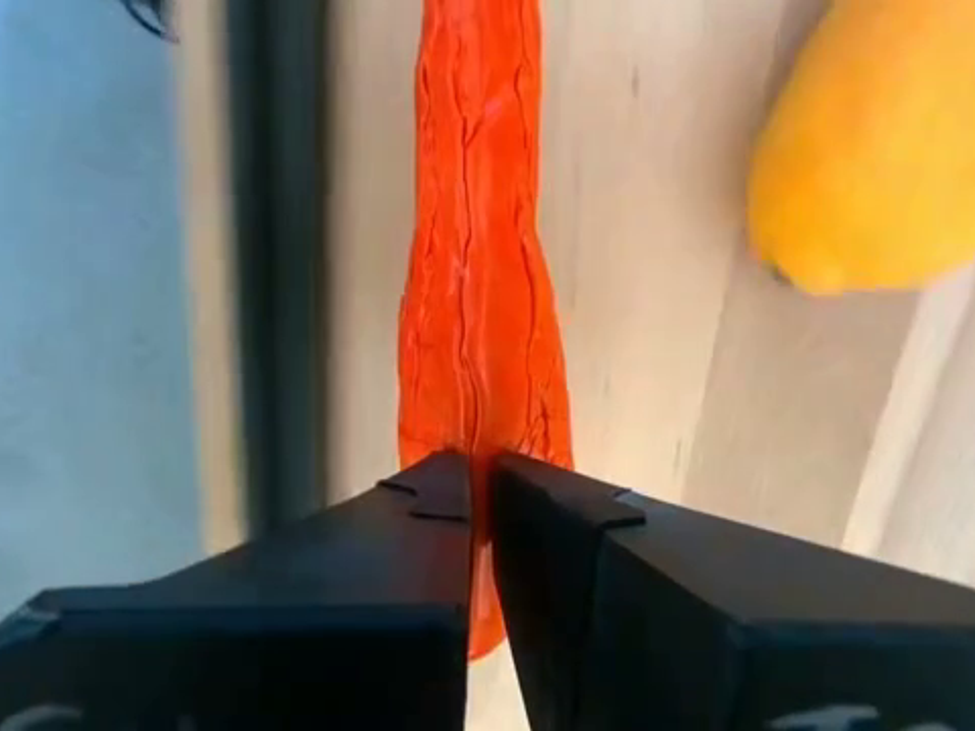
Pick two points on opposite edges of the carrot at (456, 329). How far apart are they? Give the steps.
Actual span ≈ 2.5 cm
Endpoints: (401, 333), (555, 322)
Apparent span = √((555 - 401)² + (333 - 322)²) = 154 px
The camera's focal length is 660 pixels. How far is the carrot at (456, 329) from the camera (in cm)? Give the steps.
Depth = focal length × actual span / apparent span = 660 × 2.5 / 154 = 10.7 cm
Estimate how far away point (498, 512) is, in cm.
9.4
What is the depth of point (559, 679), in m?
0.073
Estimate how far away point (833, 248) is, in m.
0.129
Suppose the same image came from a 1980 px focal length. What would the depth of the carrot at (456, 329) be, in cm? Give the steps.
Depth = focal length × actual span / apparent span = 1980 × 2.5 / 154 = 32.1 cm
